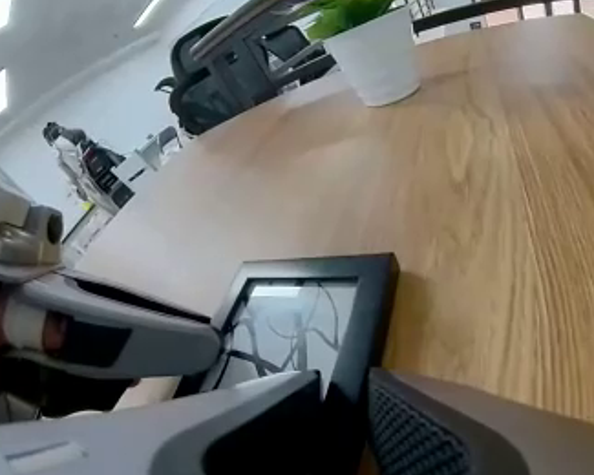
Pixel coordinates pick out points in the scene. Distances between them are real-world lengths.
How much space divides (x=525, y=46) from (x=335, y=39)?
0.868 feet

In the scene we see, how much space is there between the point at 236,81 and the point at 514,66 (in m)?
0.892

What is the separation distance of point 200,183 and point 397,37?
0.389m

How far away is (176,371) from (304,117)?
0.411m

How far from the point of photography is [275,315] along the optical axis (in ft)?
0.486

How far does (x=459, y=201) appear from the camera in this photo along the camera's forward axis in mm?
148

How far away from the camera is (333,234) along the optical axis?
0.635ft

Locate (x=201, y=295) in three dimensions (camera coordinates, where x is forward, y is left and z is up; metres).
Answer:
(0.237, 0.083, -0.049)

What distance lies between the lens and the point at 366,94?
30.5 centimetres

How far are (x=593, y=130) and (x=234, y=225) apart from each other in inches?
12.69

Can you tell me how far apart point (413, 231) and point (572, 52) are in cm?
32.5

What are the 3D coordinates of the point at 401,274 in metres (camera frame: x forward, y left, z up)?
(0.139, -0.055, -0.020)

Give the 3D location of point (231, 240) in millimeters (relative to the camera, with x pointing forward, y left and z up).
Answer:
(274, 65, -3)

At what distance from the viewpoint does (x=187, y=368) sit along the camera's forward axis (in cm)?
13.9

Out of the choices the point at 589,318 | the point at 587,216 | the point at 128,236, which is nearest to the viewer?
the point at 589,318

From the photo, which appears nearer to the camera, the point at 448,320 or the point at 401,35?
the point at 448,320

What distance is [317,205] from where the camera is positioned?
0.759ft

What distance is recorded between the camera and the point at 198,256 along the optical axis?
0.290 metres

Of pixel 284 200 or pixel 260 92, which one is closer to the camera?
pixel 284 200

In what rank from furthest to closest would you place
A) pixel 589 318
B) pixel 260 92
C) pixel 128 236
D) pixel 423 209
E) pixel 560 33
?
1. pixel 260 92
2. pixel 128 236
3. pixel 560 33
4. pixel 423 209
5. pixel 589 318

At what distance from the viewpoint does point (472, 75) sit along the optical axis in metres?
0.253

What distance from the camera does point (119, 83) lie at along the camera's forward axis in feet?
17.844
